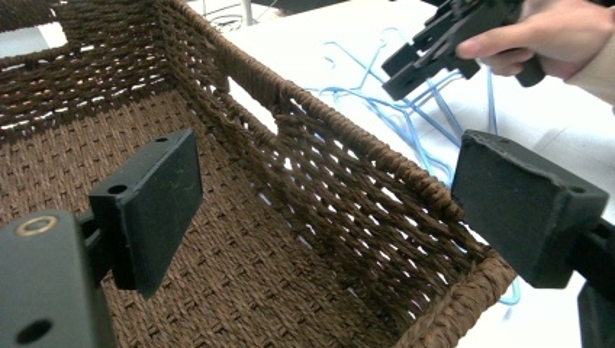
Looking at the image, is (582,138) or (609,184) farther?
(582,138)

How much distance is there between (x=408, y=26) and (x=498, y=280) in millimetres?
550

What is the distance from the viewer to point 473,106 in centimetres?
38.6

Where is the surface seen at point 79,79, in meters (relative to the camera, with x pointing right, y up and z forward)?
(-0.235, 0.098, 0.321)

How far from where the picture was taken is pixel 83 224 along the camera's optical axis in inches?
2.62

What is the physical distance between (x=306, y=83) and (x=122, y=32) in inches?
8.24

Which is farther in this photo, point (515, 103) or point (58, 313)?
point (515, 103)

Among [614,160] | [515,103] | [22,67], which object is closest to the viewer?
[22,67]

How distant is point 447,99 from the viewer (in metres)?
0.396

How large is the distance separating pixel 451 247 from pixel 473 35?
0.217 m

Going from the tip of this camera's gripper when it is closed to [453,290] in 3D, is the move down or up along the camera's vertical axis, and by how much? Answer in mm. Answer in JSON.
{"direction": "down", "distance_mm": 45}

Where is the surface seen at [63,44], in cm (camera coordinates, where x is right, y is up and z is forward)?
(-23.9, 12.7, 30.6)

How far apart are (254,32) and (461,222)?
1.706ft

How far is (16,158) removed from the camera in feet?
0.933

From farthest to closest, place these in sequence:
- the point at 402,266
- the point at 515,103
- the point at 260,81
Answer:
the point at 515,103, the point at 260,81, the point at 402,266

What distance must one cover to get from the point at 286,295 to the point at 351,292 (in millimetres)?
46

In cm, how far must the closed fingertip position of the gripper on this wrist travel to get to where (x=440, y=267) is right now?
8.1

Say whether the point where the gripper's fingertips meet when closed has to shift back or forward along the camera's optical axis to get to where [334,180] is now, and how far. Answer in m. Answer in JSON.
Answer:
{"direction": "forward", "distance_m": 0.077}

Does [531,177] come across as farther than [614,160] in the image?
No

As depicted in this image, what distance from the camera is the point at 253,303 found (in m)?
0.206

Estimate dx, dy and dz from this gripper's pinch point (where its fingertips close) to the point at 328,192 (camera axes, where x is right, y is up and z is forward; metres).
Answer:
(0.008, -0.016, 0.085)

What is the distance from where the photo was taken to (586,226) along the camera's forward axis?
0.064 metres

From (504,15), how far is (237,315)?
310mm

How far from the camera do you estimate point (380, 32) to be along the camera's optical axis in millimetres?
526

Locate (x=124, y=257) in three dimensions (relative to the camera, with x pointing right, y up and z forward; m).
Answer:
(-0.040, -0.018, 0.068)

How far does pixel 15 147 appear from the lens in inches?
11.55

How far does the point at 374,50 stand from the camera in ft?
1.583
